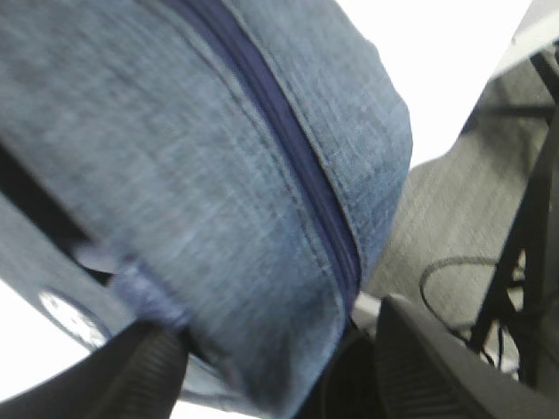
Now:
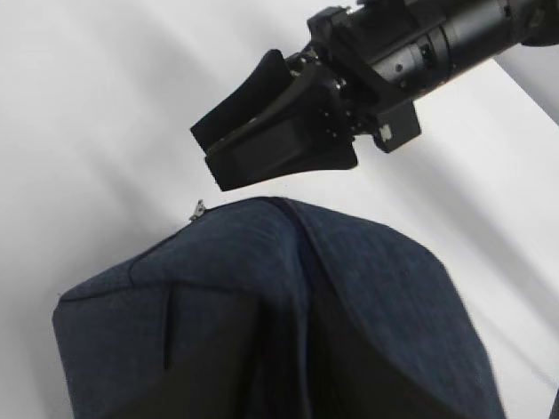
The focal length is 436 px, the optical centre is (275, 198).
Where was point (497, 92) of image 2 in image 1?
out of view
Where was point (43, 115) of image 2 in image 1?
out of view
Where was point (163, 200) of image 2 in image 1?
out of view
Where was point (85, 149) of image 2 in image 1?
out of view
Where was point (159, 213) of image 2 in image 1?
out of view
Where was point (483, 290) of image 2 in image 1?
[404, 12]
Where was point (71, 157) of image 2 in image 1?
out of view
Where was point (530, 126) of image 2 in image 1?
out of view
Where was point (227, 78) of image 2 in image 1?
out of view
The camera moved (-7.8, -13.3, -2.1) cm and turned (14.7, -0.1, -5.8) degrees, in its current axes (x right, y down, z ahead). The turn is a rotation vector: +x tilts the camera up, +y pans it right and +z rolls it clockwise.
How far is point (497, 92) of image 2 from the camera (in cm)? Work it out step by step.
Same point in image 1: out of view, so can't triangulate
Estimated depth: about 56.5 cm
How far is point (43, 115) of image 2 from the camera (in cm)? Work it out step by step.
Same point in image 1: out of view, so can't triangulate
Estimated depth: about 32.2 cm
